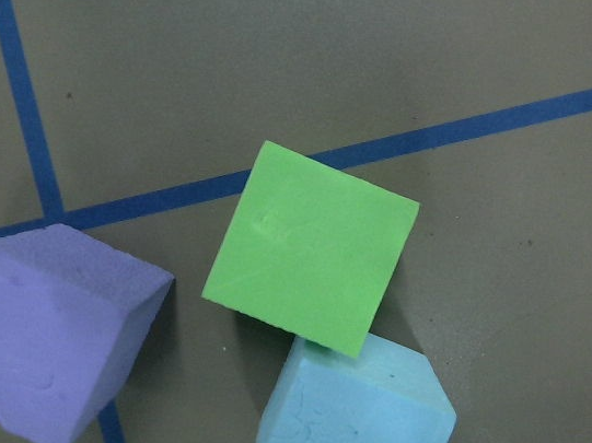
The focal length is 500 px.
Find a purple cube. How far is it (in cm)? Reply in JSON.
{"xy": [65, 305], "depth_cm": 17.8}
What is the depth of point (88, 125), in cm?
23.1
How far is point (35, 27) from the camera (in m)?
0.228
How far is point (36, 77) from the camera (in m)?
0.230
